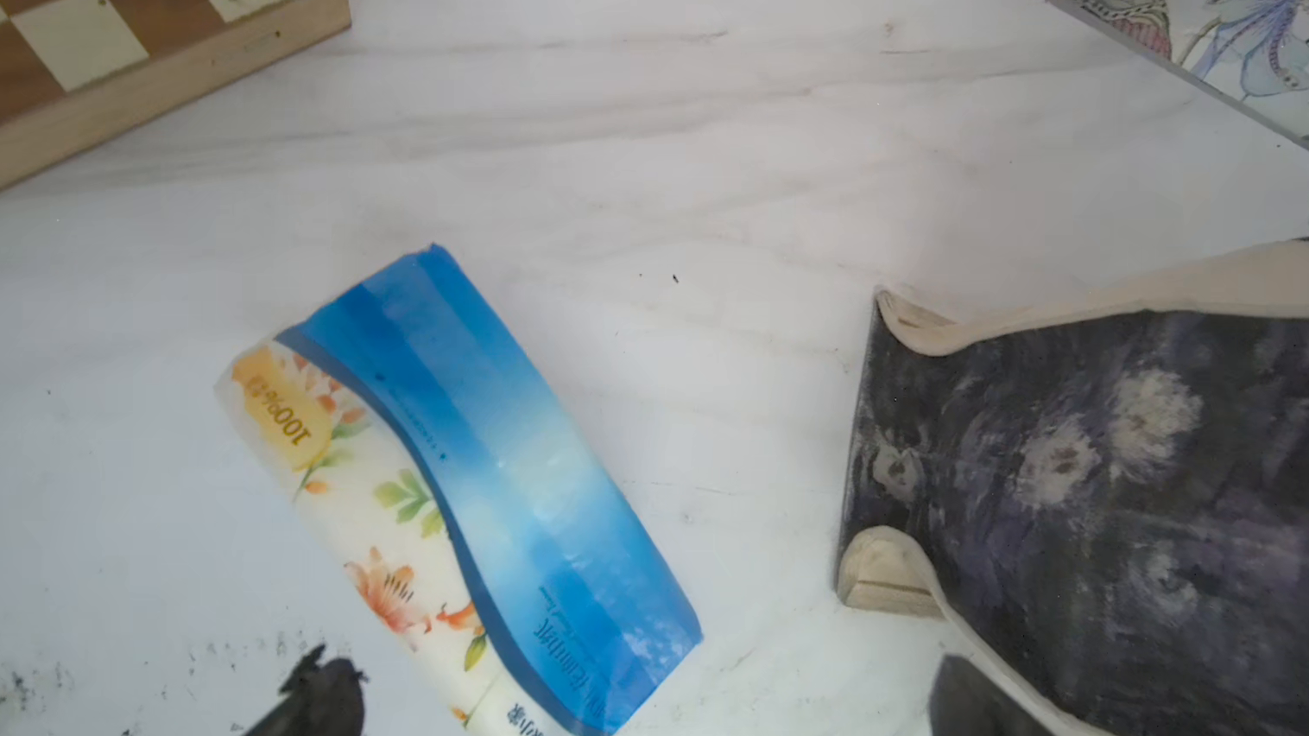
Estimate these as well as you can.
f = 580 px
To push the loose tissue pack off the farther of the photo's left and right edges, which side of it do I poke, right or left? Left.
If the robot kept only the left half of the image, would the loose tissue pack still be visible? Yes.
